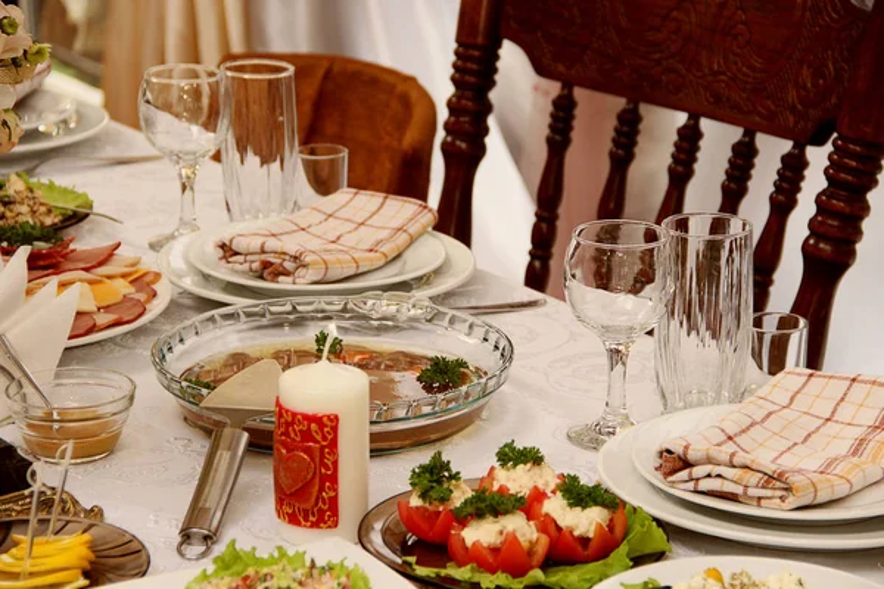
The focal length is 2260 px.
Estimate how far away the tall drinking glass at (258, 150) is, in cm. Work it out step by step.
Opposite edges: (258, 58), (258, 219)
Real span ~ 13.1 cm
Apparent span = 219 - 58 = 161 px
Distance = focal length * real span / apparent span = 2260 * 13.1 / 161 = 183.9 cm
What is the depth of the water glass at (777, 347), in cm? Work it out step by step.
Opposite edges: (757, 312), (757, 389)
Real span ~ 5.0 cm
Apparent span = 389 - 312 = 77 px
Distance = focal length * real span / apparent span = 2260 * 5.0 / 77 = 146.8 cm
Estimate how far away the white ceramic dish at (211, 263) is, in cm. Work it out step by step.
Opposite edges: (188, 247), (441, 266)
Real span ~ 19.2 cm
Apparent span = sqrt((441 - 188)**2 + (266 - 247)**2) = 254 px
Distance = focal length * real span / apparent span = 2260 * 19.2 / 254 = 170.8 cm
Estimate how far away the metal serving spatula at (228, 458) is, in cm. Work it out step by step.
Opposite edges: (272, 359), (182, 557)
Real span ~ 13.2 cm
Apparent span = sqrt((272 - 182)**2 + (557 - 359)**2) = 217 px
Distance = focal length * real span / apparent span = 2260 * 13.2 / 217 = 137.5 cm
